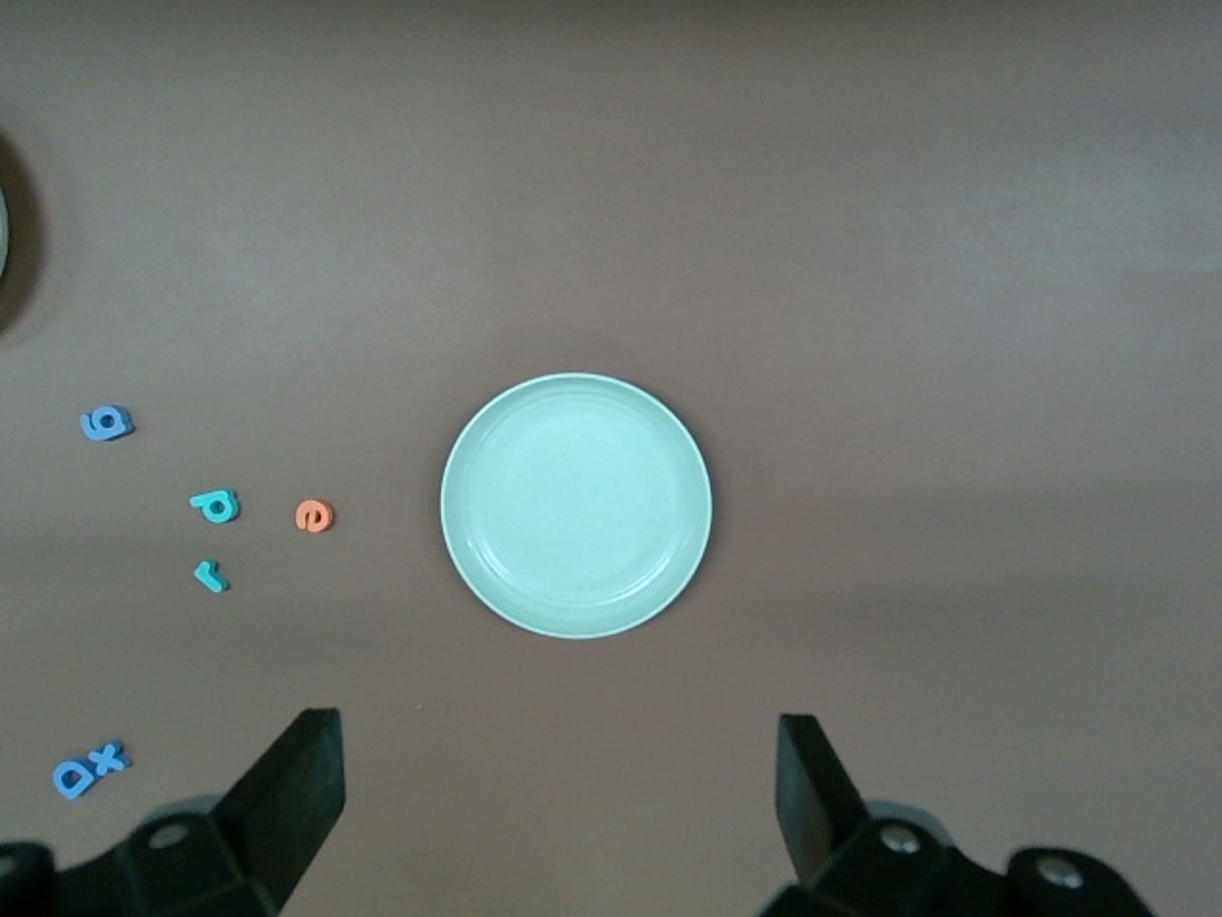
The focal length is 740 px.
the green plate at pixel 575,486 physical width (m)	0.198
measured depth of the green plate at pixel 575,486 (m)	0.560
